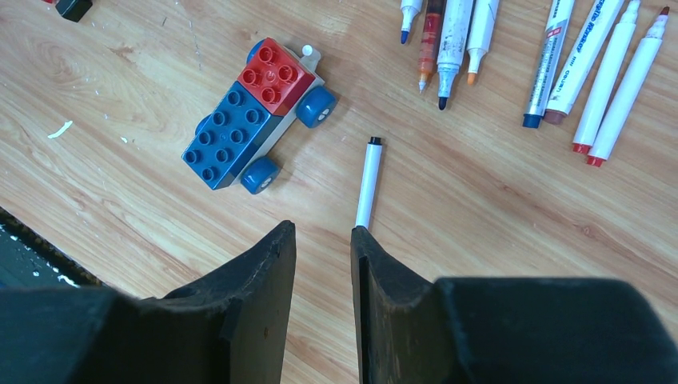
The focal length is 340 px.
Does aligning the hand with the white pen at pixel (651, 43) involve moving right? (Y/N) Y.
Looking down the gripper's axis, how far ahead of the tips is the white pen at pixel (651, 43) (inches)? Around 3.7 in forward.
